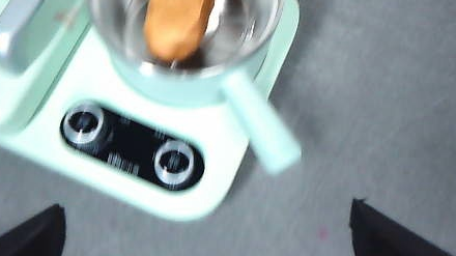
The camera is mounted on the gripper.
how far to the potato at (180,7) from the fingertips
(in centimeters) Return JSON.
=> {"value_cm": 26.2}
